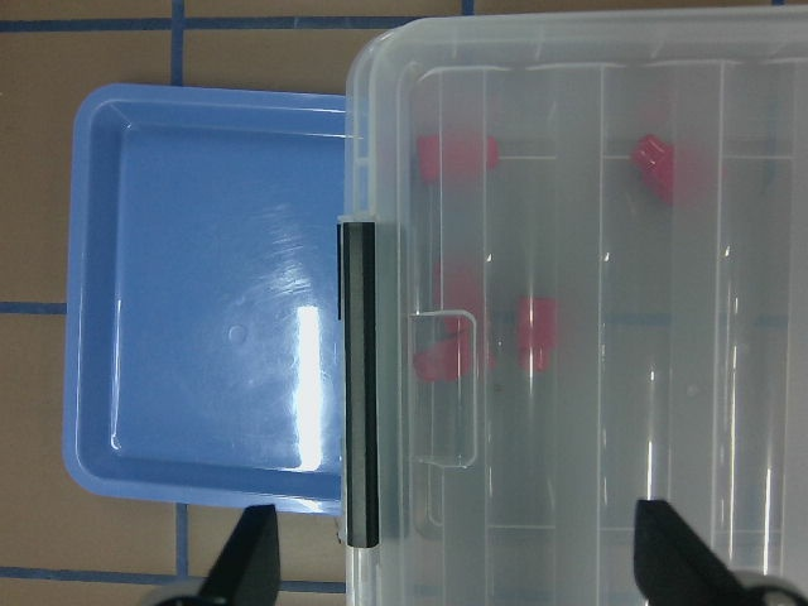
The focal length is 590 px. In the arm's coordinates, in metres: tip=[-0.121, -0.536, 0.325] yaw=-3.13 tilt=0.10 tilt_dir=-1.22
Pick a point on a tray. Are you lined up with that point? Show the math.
Tray: at (215, 289)
Going straight down, the gripper lands at: (439, 366)
Gap right in the image ≈ -0.186 m
Gap up in the image ≈ 0.068 m
Image right, in the arm's axes = (cos(yaw), sin(yaw)) = (cos(-3.13), sin(-3.13)) = (-1.000, -0.012)
Image up, in the arm's axes = (-sin(yaw), cos(yaw)) = (0.012, -1.000)
Move = gap right × image right + gap up × image up = -0.186 × (-1.000, -0.012) + 0.068 × (0.012, -1.000) = (0.187, -0.066) m
Target = tip + move = (-0.121, -0.536) + (0.187, -0.066) = (0.066, -0.602) m
Length of the move = √(0.187² + (-0.066)²) = 0.198 m
Lined up (within 0.02 m)? 0.198 ≥ 0.02, so no
